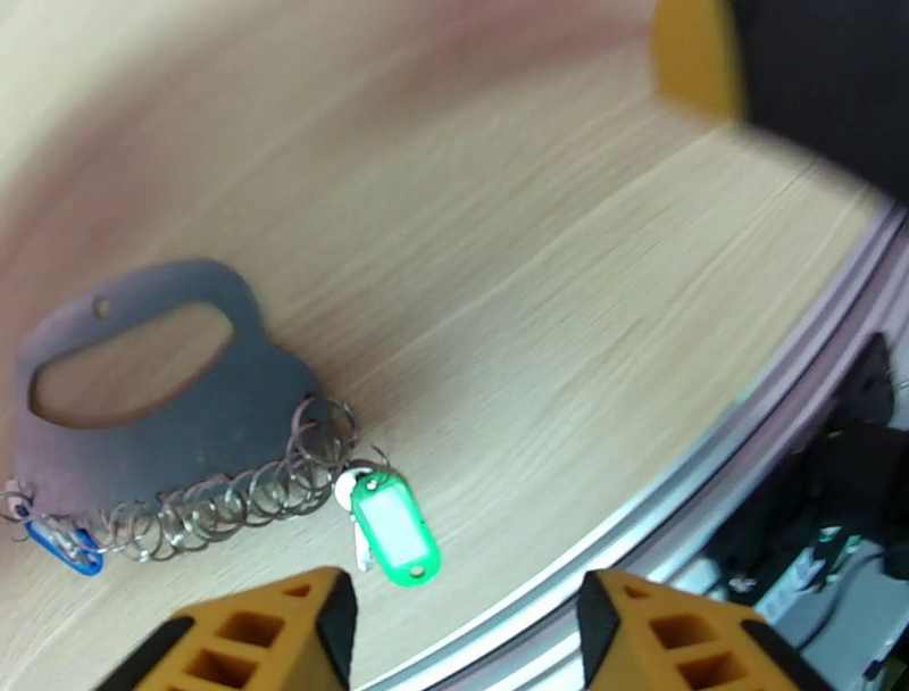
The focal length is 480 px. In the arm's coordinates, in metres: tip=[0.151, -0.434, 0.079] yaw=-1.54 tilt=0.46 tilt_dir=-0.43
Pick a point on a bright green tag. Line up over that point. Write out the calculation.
Bright green tag: at (383, 505)
Spot straight below the gripper: (423, 481)
Offset right in the picture ≈ -0.014 m
Offset up in the picture ≈ -0.008 m
Picture right, in the arm's axes = (cos(yaw), sin(yaw)) = (cos(-1.54), sin(-1.54)) = (0.031, -1.000)
Picture up, in the arm's axes = (-sin(yaw), cos(yaw)) = (1.000, 0.031)
Move = offset right × picture right + offset up × picture up = -0.014 × (0.031, -1.000) + (-0.008) × (1.000, 0.031) = (-0.008, 0.014) m
New position = tip + move = (0.151, -0.434) + (-0.008, 0.014) = (0.143, -0.420) m
Distance to move = √((-0.008)² + 0.014²) = 0.016 m
Lined up before moving (within 0.02 m)? 0.016 < 0.02, so yes
